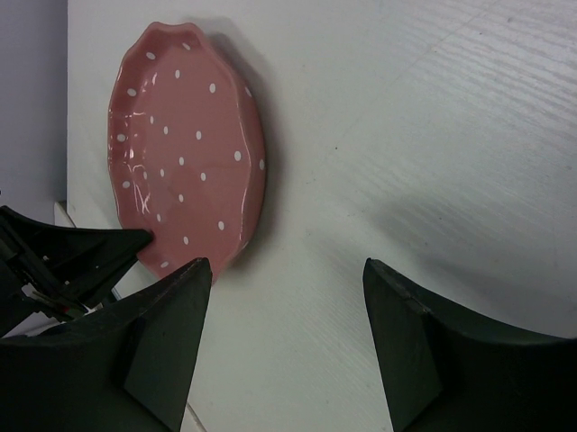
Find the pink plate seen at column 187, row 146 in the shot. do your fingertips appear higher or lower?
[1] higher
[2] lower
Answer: 2
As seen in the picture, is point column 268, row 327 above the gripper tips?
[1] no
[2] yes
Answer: 1
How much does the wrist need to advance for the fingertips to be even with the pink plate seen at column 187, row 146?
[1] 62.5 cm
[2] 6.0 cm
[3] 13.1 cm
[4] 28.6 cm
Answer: 3
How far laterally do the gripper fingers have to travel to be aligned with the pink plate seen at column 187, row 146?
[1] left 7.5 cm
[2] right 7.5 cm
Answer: 1
